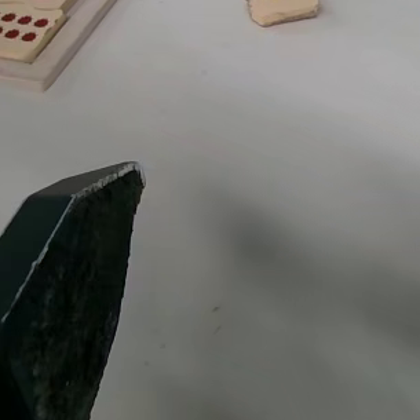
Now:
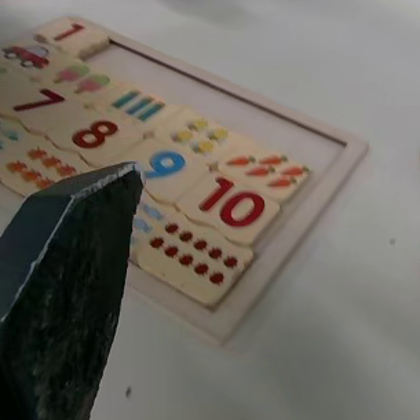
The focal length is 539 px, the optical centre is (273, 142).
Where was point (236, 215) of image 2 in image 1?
out of view
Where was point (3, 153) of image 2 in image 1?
out of view
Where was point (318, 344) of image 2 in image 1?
[138, 65]
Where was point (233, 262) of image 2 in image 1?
[44, 22]
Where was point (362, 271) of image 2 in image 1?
[176, 7]
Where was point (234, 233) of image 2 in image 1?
[43, 2]
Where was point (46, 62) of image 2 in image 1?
out of view
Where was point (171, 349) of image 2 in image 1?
out of view
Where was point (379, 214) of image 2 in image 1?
out of view
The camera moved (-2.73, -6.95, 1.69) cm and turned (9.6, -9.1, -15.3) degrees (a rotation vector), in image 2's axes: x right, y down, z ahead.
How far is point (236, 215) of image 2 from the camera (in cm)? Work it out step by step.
Same point in image 1: out of view, so can't triangulate
Depth by eye: about 21.2 cm
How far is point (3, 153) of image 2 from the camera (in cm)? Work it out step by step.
Same point in image 1: out of view, so can't triangulate
Depth by eye: about 22.5 cm
